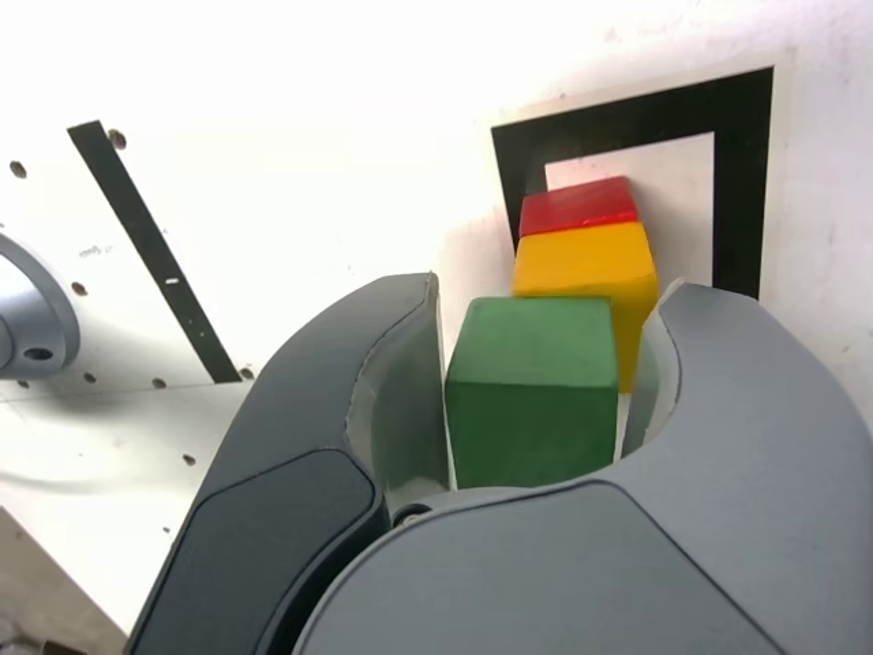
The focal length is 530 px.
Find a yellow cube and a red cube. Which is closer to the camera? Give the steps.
Yellow cube: pixel (587, 259), depth: about 16.1 cm
Red cube: pixel (581, 205), depth: about 19.4 cm
Depths: 16.1 < 19.4
Closer: yellow cube
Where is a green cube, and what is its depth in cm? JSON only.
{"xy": [531, 388], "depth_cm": 11.5}
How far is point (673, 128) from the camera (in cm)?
19.4
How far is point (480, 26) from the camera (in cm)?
18.8
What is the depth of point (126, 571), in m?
0.475
